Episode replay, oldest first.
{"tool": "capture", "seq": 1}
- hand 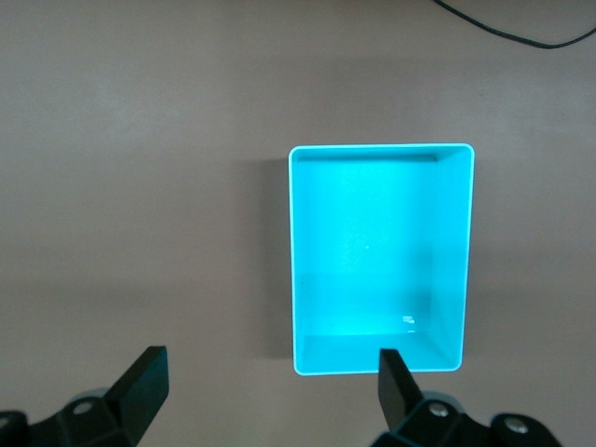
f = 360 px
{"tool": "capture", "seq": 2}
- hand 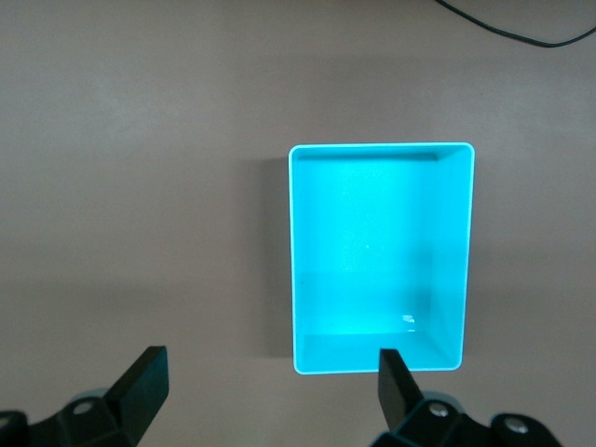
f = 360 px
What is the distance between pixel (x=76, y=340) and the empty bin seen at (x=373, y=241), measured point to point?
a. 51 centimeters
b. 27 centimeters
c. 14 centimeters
a
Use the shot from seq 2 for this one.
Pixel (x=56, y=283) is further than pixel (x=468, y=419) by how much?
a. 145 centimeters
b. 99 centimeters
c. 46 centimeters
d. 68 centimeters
c
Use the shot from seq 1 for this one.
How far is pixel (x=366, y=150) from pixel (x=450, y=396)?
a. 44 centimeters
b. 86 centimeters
a
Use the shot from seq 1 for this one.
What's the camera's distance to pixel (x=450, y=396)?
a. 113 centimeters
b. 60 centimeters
b
